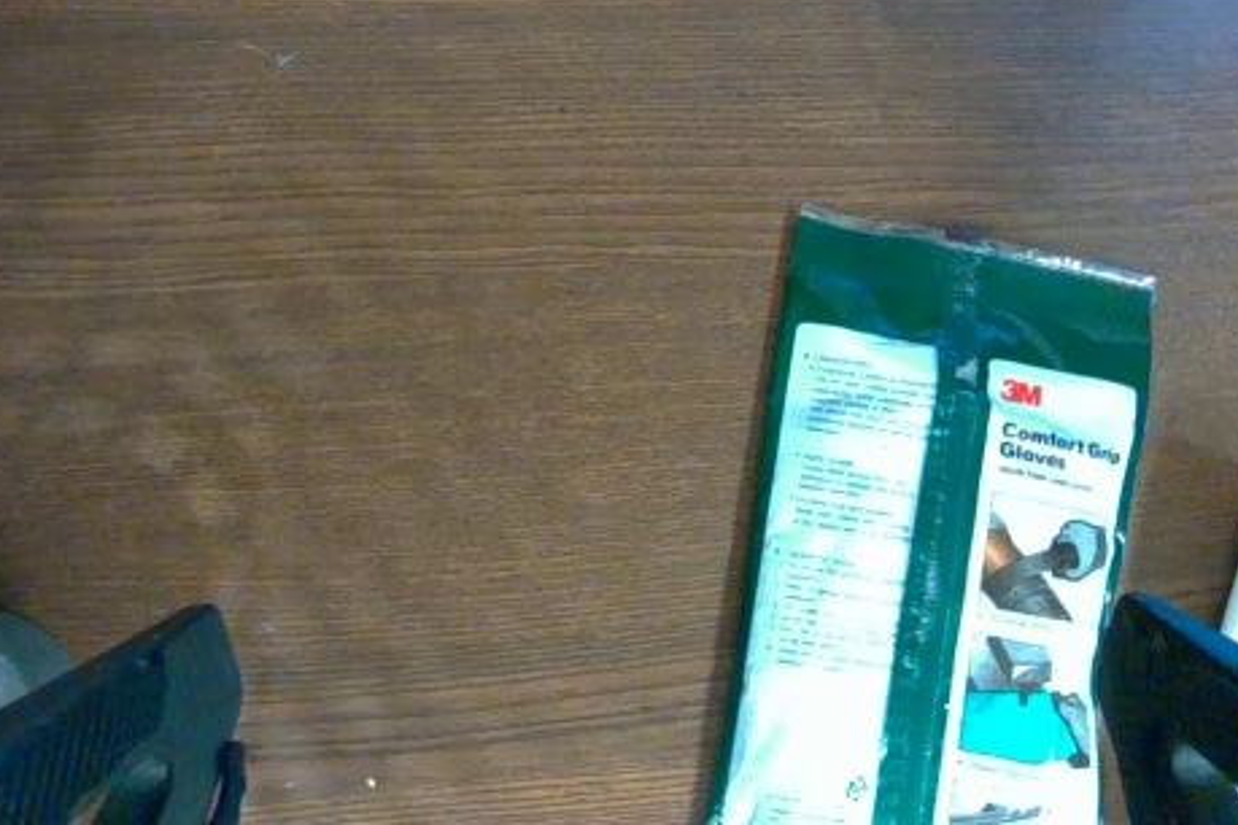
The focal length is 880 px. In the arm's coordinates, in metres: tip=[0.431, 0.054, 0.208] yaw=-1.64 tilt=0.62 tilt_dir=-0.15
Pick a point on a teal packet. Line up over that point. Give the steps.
Teal packet: pixel (961, 362)
Spot straight below the gripper: (633, 536)
Offset right in the image ≈ 0.117 m
Offset up in the image ≈ 0.062 m
Image right, in the arm's axes = (cos(yaw), sin(yaw)) = (cos(-1.64), sin(-1.64)) = (-0.069, -0.998)
Image up, in the arm's axes = (-sin(yaw), cos(yaw)) = (0.998, -0.069)
Move = offset right · image right + offset up · image up = 0.117 · (-0.069, -0.998) + 0.062 · (0.998, -0.069) = (0.054, -0.121) m
Goal = tip + move = (0.431, 0.054) + (0.054, -0.121) = (0.485, -0.067) m
Length of the move = √(0.054² + (-0.121)²) = 0.133 m
Lined up already (within 0.02 m)? 0.133 ≥ 0.02, so no
